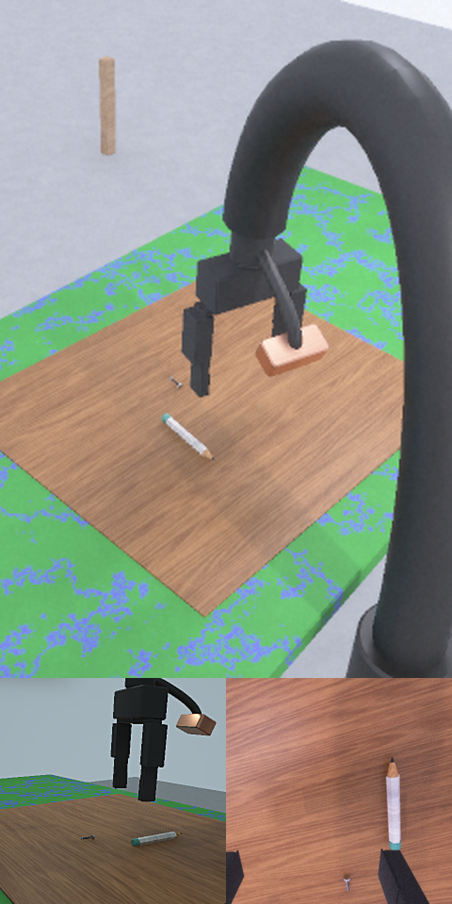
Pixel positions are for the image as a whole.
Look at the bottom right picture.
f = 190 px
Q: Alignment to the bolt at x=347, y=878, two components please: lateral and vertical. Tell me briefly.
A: About 3.4 centimetres right and 6.9 centimetres down.
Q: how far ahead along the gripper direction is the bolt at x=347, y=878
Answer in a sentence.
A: I'd say 5.3 centimetres.
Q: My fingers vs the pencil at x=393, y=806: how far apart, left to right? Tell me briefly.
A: 6.7 centimetres right, roughly.
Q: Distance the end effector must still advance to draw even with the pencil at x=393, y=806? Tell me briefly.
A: Around 4.5 centimetres forward.
